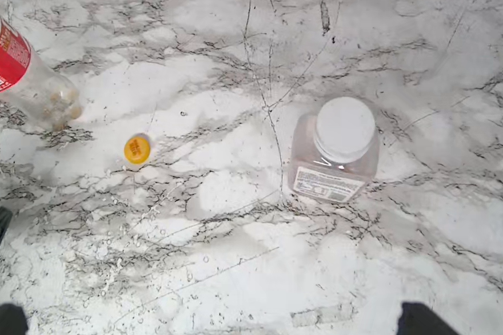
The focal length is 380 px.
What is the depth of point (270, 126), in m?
0.433
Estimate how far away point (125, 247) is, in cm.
41.0
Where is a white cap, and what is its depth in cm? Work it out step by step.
Location: (343, 121)
Opposite edges: (344, 97), (344, 162)
Apparent size = 162 − 97 = 65 px
True size ≈ 4.2 cm
Distance = focal length × true size ÷ apparent size = 380 × 4.2 ÷ 65 = 24.6 cm
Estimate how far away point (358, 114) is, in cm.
26.2
